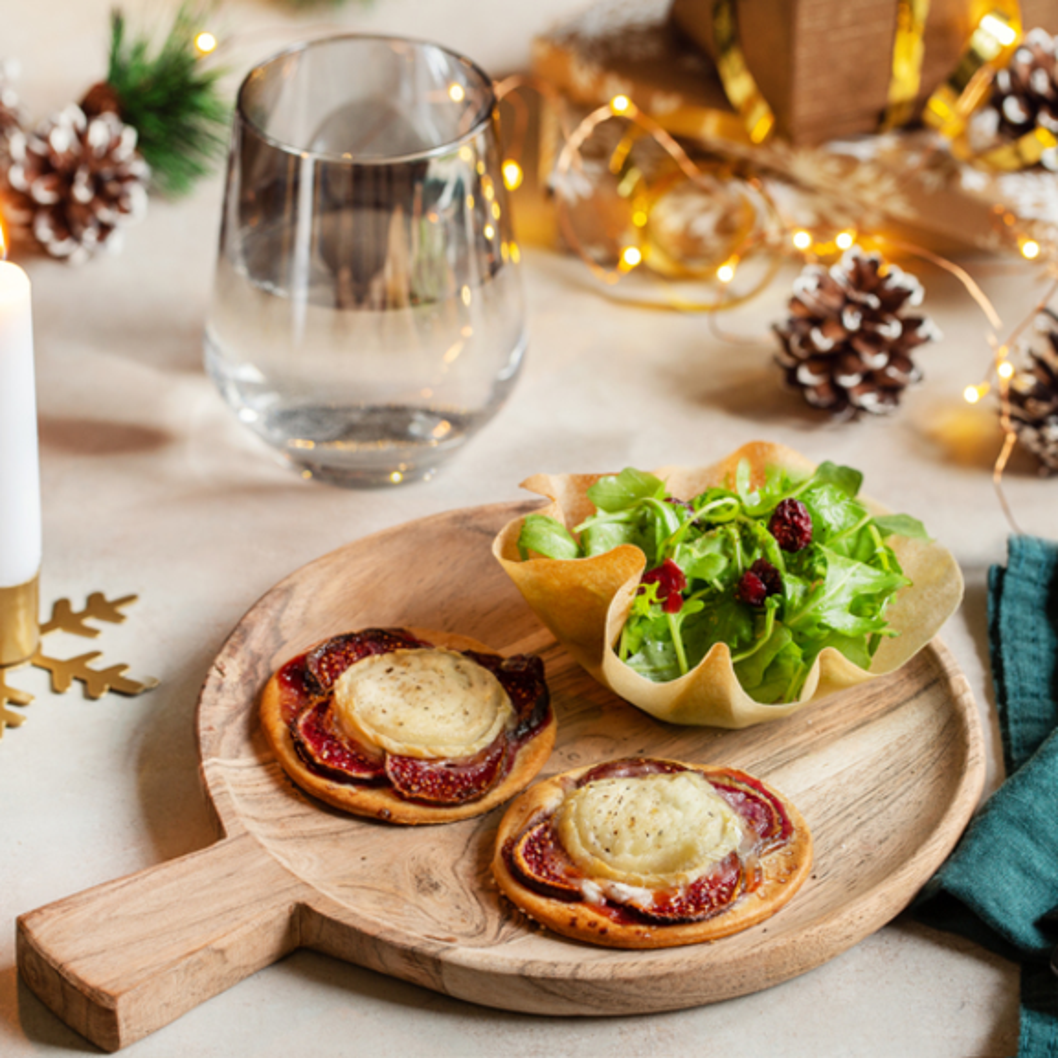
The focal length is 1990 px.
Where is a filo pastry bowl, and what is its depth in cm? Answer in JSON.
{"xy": [713, 680], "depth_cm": 60.8}
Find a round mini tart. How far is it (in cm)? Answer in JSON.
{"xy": [651, 853], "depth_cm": 57.2}
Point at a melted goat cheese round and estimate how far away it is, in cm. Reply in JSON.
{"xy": [649, 829], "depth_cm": 57.4}
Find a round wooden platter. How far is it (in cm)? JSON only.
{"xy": [438, 878], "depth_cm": 58.3}
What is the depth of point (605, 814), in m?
0.579
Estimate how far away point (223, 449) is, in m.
0.791
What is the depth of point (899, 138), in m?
0.888
